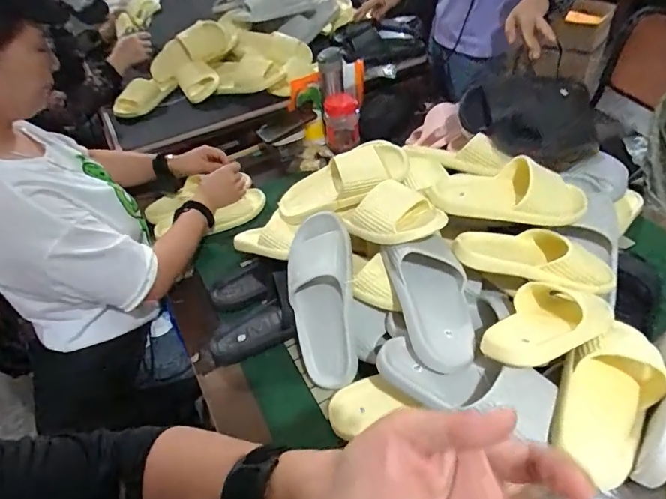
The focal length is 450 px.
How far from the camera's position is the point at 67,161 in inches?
32.62

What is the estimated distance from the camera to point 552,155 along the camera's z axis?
0.922 meters

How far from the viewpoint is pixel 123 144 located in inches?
45.23

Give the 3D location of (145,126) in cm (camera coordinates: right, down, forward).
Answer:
(-48.3, -31.9, 115.8)

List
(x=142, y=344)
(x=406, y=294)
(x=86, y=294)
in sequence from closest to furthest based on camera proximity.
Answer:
(x=406, y=294), (x=86, y=294), (x=142, y=344)

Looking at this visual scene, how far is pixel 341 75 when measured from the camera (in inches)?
45.50

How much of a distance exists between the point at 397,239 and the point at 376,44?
85.5cm

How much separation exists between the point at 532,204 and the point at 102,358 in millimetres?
857

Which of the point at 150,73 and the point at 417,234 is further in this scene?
the point at 150,73

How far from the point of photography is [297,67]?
1.211 meters

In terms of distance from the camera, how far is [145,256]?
77.6 cm

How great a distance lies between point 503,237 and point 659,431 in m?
0.327

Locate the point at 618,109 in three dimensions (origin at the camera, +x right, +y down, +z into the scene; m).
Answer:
(0.979, -0.480, 1.538)

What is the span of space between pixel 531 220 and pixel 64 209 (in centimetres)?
71.8

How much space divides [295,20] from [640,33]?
1076 mm

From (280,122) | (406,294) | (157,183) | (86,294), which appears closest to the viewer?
(406,294)

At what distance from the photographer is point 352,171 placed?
2.433ft

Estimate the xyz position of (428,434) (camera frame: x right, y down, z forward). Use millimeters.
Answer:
(45, 87, 210)

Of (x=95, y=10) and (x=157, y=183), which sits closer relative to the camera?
(x=95, y=10)

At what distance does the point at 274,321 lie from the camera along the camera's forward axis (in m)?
0.757

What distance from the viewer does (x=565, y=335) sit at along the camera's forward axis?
558 mm

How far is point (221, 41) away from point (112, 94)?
33.1cm

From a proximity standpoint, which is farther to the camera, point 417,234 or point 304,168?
point 304,168
